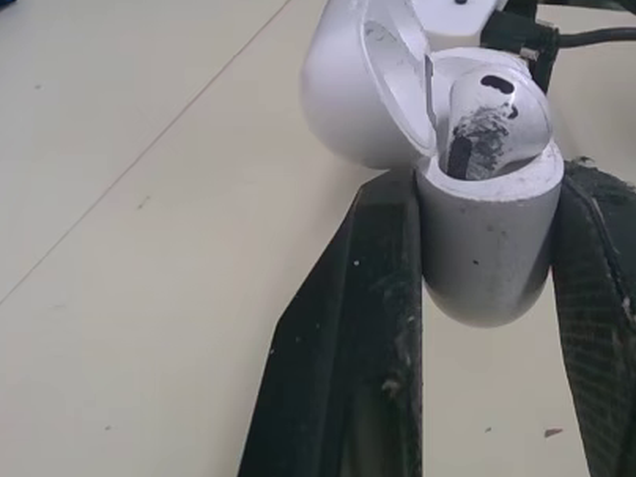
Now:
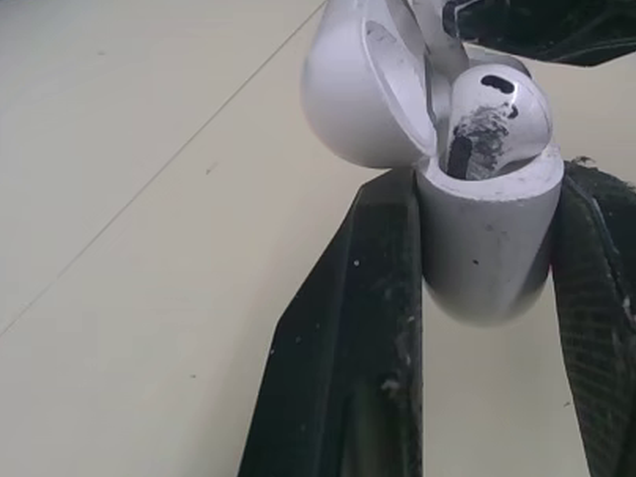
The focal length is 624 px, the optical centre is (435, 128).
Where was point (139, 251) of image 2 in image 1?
[71, 308]
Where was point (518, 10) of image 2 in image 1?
moved
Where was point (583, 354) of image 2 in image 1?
on the gripper
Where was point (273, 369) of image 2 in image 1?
on the gripper
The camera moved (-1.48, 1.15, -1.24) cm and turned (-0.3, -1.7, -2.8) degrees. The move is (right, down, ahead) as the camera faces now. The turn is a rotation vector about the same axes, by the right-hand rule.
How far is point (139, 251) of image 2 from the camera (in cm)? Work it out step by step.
Same point in image 1: (71, 308)
Lens distortion: small
Corrected for the turn = (71, 308) rotated by (0.3, 1.7, 2.8) degrees = (88, 284)
Parallax in x = 88 - 139 = -51 px
Pixels from centre = 88 - 435 = -347 px
Depth = (focal length * move right - pixels from centre * move ahead) / parallax = (624 * (-1.48) - (-347) * (-1.24)) / (-51) = (-923.52 - 430.28) / (-51) = -1353.8 / (-51) = 26.5 cm
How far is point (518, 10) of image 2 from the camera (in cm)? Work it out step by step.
Same point in image 1: it moved, so can't triangulate
Depth by eye ≈ 9.3 cm
